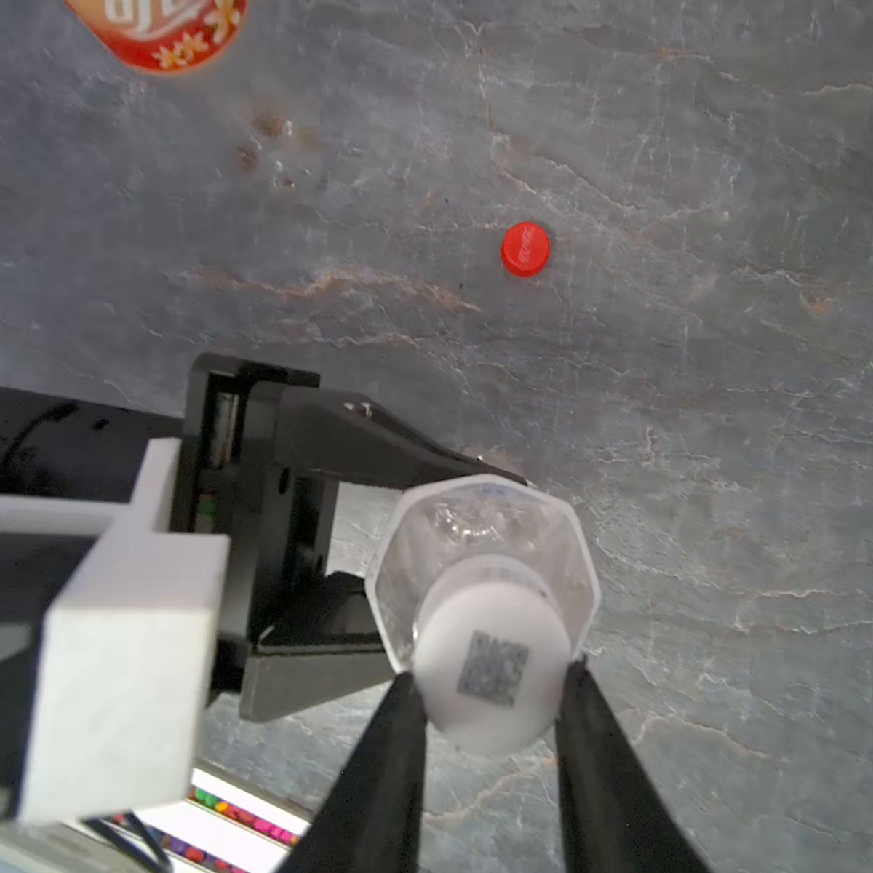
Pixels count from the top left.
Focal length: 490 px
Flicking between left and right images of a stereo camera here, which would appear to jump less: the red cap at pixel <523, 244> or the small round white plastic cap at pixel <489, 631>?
The red cap

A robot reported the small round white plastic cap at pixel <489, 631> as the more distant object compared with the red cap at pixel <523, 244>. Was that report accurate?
No

